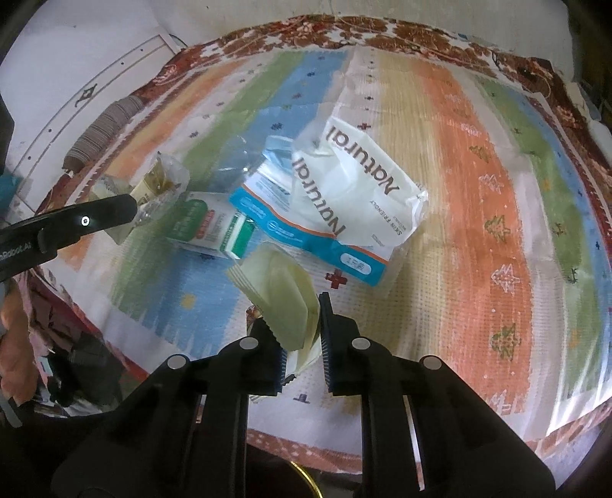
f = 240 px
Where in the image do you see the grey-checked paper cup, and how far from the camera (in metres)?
This image doesn't seem to have a grey-checked paper cup in it.

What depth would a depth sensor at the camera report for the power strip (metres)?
This photo doesn't show any power strip.

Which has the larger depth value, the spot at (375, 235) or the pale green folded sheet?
The spot at (375, 235) is further.

